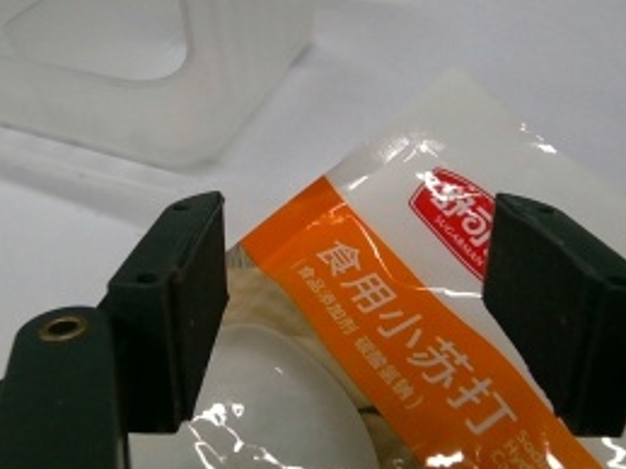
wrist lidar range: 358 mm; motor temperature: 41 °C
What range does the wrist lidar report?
The wrist lidar reports a range of 358 mm.
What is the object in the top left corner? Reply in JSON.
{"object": "translucent white plastic container"}
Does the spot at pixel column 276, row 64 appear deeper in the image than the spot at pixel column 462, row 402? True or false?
true
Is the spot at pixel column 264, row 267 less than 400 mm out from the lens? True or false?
true
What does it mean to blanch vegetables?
Boil briefly, then cool quickly
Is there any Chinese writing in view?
Yes, there is Chinese writing in the photo.
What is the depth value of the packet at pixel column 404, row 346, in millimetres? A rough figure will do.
142
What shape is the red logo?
A slanted four-sided shape
